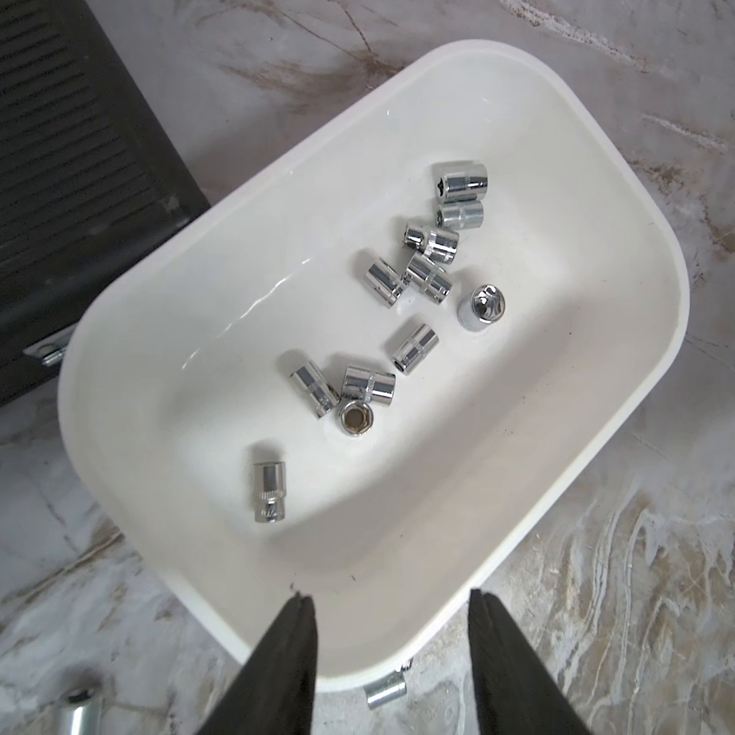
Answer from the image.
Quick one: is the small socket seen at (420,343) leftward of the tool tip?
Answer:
no
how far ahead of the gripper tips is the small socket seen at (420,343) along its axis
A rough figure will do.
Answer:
approximately 14 cm
